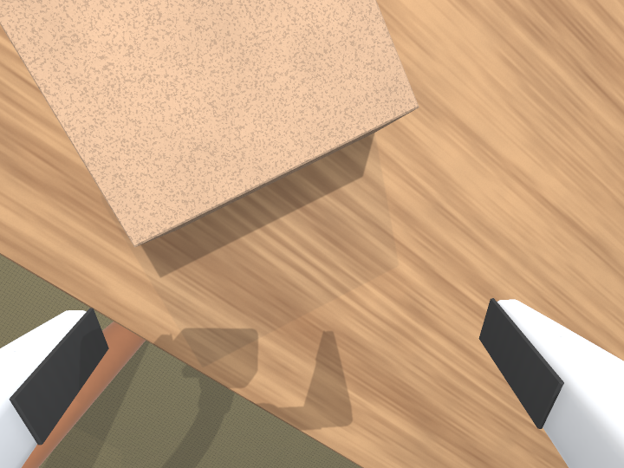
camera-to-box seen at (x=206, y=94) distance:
5.4 in
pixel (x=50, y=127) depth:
7.5 in
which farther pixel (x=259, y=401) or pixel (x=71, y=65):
Pixel (x=259, y=401)
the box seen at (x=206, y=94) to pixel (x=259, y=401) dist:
7.8 in
